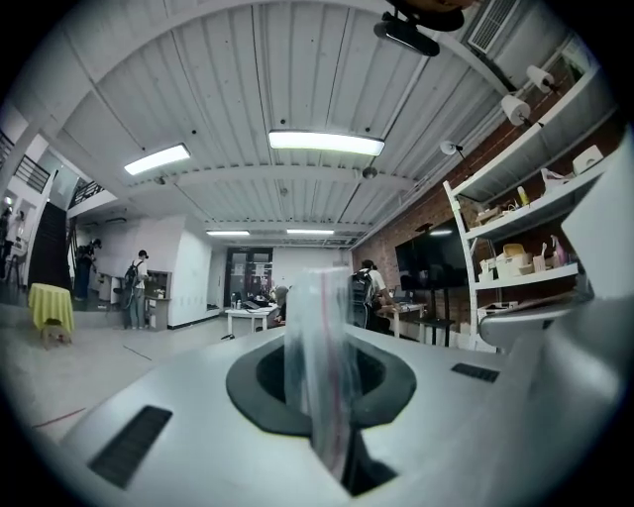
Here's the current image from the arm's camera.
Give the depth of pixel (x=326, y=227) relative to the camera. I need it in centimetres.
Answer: 411.0 centimetres
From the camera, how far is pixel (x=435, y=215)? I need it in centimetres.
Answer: 191.4 centimetres
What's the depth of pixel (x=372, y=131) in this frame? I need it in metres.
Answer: 1.507 metres
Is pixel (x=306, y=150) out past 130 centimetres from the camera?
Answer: yes
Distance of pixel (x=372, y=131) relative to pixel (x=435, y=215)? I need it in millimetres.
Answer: 1530 millimetres
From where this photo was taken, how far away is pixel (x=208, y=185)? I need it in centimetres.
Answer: 233.8 centimetres
